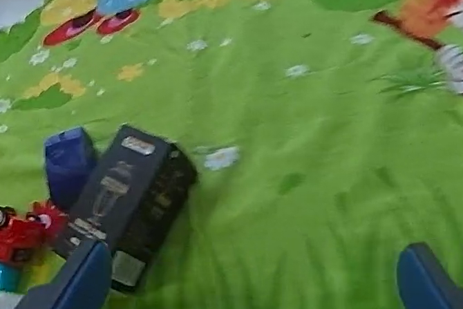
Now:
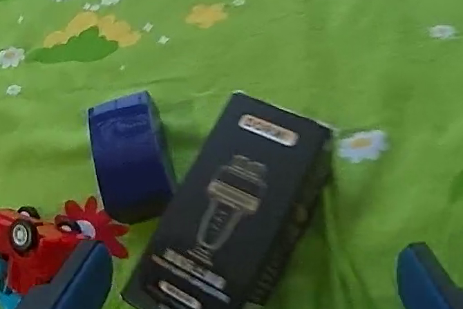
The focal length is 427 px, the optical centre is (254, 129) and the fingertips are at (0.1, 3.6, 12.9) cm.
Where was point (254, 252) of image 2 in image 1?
[122, 220]
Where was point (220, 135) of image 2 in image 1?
[112, 151]
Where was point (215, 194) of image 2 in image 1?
[105, 185]
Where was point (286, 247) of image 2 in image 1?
[156, 223]
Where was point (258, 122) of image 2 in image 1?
[135, 141]
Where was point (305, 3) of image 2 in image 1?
[195, 60]
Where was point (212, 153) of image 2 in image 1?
[106, 162]
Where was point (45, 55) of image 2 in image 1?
[24, 104]
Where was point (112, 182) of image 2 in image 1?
[56, 185]
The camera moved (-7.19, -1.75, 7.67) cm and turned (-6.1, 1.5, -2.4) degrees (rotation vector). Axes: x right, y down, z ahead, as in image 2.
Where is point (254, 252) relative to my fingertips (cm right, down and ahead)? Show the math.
In image 1: (122, 220)
Lens distortion: small
Corrected for the turn = (122, 220) rotated by (6.1, -1.5, 2.4) degrees = (109, 168)
Parallax in x = 109 - 254 = -145 px
Pixels from centre = 109 - 254 = -145 px
Depth = (focal length · move right - pixels from centre · move ahead) / parallax = (427 · (-7.19) - (-145) · 7.67) / (-145) = (-3070.13 - (-1112.15)) / (-145) = -1957.98 / (-145) = 13.5 cm
Right of the camera = (x - centre x) · depth / focal length = (254 - 254) · 13.5 / 427 = 0.0 cm
Down from the camera = (y - centre y) · depth / focal length = (252 - 129) · 13.5 / 427 = 3.9 cm
From the fingertips = (right, down, depth) - fingertips = (0.0, 3.9, 13.5) - (0.1, 3.6, 12.9) = (-0.1, 0.3, 0.6) cm
Is that point where the fingertips would close? yes
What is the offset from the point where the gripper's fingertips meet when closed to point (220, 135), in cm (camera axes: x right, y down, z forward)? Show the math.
In image 1: (112, 151)
Lens distortion: too large to triangulate
Depth by eye ≈ 14.3 cm
Right of the camera = (x - centre x) · depth / focal length = (220 - 254) · 14.3 / 427 = -1.1 cm
Down from the camera = (y - centre y) · depth / focal length = (135 - 129) · 14.3 / 427 = 0.2 cm
From the fingertips = (right, down, depth) - fingertips = (-1.1, 0.2, 14.3) - (0.1, 3.6, 12.9) = (-1.2, -3.4, 1.4) cm
Is that point where the fingertips would close? no
